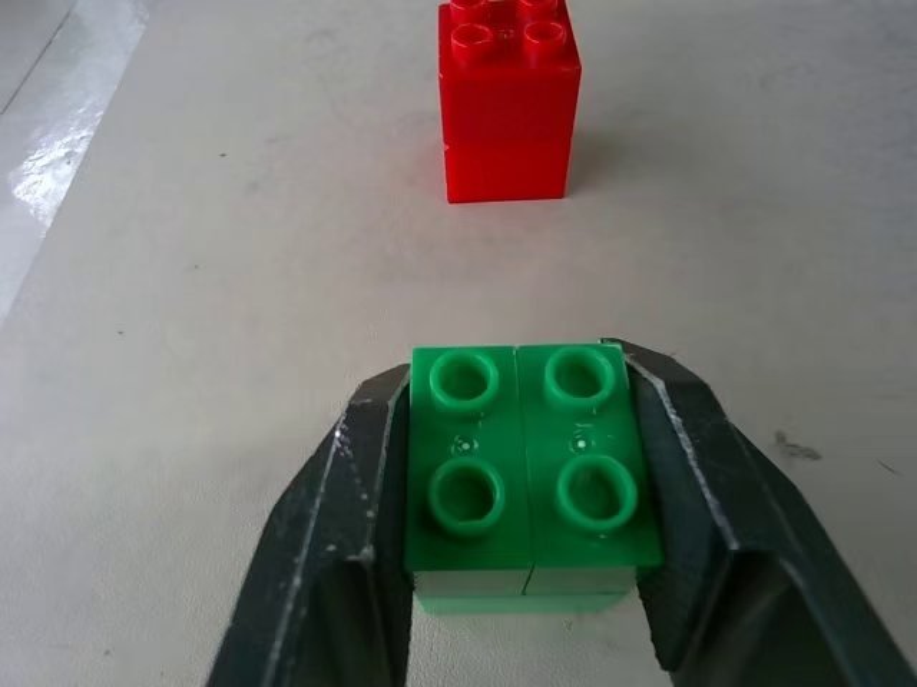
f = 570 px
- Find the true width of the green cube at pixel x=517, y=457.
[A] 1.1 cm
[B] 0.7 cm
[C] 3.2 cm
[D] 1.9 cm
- [C] 3.2 cm
